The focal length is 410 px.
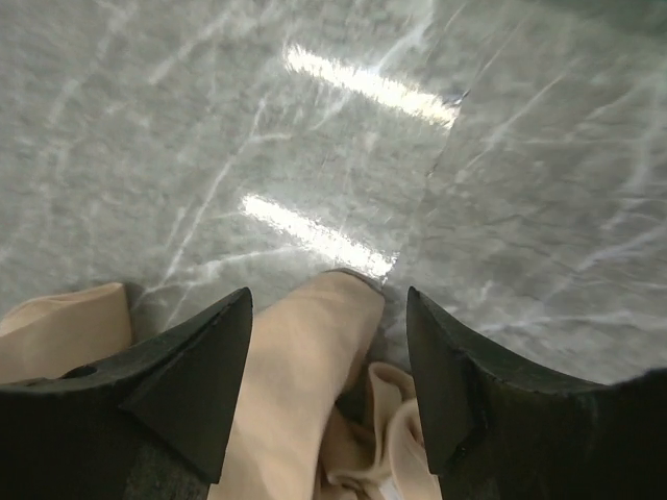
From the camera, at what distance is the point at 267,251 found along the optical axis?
26.6 centimetres

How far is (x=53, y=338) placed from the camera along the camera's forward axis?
0.263 m

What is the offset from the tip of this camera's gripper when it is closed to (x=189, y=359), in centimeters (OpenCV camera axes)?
(-2.8, 0.6, -6.1)

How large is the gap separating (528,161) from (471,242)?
5.0 cm

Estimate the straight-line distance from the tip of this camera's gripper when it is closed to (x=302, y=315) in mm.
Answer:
81

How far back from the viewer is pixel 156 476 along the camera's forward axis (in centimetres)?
7.6

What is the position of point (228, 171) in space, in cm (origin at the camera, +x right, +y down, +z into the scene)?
(-7.3, -4.9, 26.3)

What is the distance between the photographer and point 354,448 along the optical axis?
9.34 inches

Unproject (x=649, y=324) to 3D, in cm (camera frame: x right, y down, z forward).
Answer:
(15.3, 3.8, 20.1)

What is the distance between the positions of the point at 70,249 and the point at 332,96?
0.252 m

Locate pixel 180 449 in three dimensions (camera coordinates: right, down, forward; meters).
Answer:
(-0.034, 0.042, 0.085)

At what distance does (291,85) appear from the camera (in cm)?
23.7

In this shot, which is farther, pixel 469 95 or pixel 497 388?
pixel 469 95

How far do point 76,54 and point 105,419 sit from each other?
0.316m

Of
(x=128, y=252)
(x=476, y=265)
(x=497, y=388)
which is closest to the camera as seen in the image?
(x=497, y=388)

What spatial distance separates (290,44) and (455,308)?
178 millimetres

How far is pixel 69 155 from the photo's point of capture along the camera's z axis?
0.307 metres

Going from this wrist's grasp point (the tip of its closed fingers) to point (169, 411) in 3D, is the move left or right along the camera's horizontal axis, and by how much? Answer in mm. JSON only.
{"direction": "left", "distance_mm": 28}

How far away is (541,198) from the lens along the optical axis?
0.206 meters

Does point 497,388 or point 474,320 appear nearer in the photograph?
point 497,388

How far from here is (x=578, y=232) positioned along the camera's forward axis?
0.203 meters

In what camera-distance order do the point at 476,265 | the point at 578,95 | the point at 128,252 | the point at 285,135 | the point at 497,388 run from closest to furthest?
the point at 497,388, the point at 578,95, the point at 476,265, the point at 285,135, the point at 128,252

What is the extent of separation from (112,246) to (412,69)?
0.252 metres

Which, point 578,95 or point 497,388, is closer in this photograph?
point 497,388

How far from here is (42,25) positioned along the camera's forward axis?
0.947 ft

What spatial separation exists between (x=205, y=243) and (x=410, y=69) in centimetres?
17.2

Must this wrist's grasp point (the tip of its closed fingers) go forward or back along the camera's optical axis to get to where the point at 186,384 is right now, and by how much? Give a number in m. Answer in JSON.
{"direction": "back", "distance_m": 0.062}
